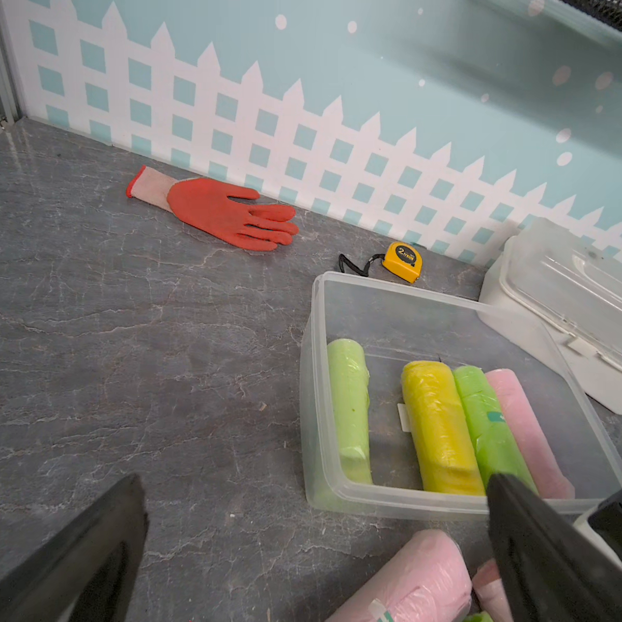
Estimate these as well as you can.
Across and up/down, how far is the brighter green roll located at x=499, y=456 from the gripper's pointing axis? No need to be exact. 18 centimetres to the right, 19 centimetres down
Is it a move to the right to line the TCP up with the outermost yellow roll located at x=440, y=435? Yes
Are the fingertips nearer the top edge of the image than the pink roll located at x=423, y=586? Yes
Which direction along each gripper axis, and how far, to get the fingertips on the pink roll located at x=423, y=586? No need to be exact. 8 centimetres to the right, 19 centimetres down, 7 centimetres forward
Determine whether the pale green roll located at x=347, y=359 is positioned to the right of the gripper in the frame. Yes
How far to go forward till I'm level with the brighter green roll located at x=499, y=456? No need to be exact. ~17 centimetres
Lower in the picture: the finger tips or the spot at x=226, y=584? The spot at x=226, y=584
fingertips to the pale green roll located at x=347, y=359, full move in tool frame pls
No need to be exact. 3 centimetres to the right, 11 centimetres down, 22 centimetres forward
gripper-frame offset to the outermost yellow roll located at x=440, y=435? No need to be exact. 12 centimetres to the right, 17 centimetres down, 18 centimetres forward
